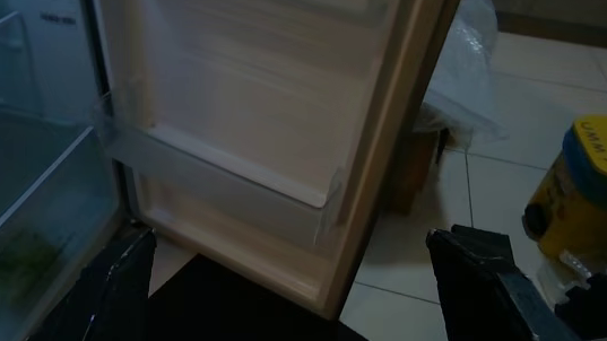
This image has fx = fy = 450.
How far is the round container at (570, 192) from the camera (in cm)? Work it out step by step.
Real span ≈ 29.1 cm
Edge pixels: (570, 128), (570, 251)
Span in the image = 251 - 128 = 123 px
Distance = focal length × real span / span in the image = 450 × 29.1 / 123 = 106.5 cm
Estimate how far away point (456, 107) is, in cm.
92.9
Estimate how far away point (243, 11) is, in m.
0.613
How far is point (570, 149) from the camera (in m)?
1.031
